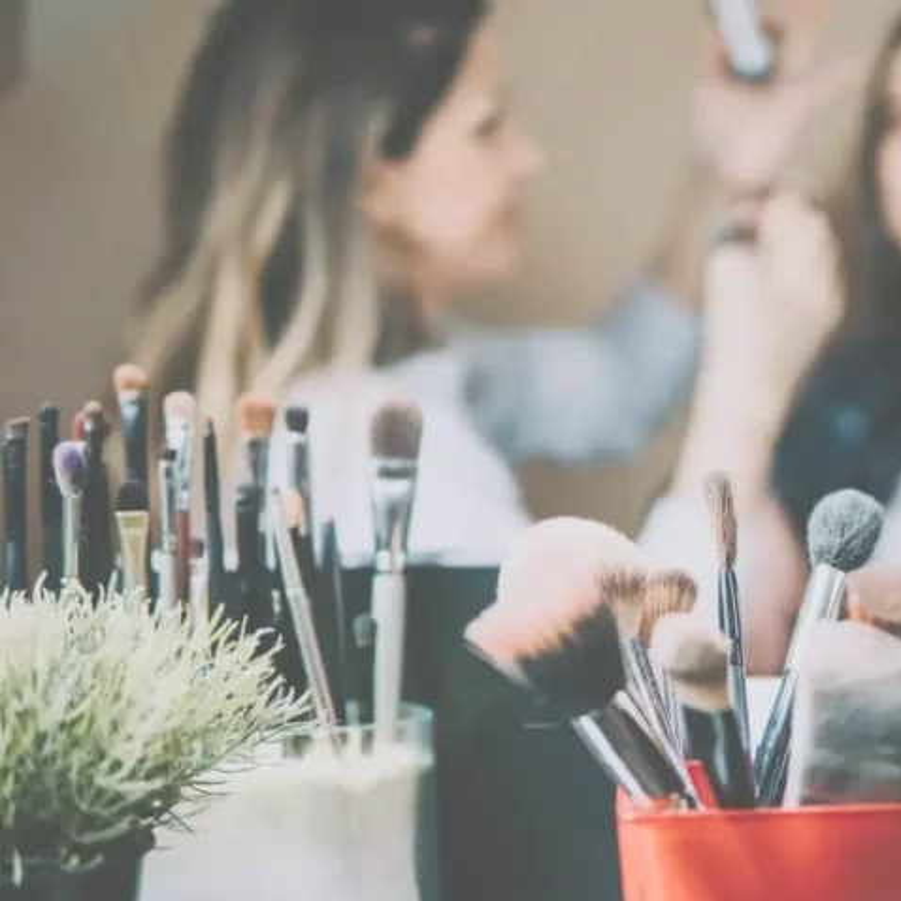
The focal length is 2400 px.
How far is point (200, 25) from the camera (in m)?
0.993
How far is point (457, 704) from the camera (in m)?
1.005
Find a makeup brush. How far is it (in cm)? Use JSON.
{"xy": [391, 543], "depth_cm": 95.9}
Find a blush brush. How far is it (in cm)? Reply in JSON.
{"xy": [581, 681], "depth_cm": 78.5}
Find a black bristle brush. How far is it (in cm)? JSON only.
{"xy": [728, 589], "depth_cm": 87.6}
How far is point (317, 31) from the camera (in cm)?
99.7
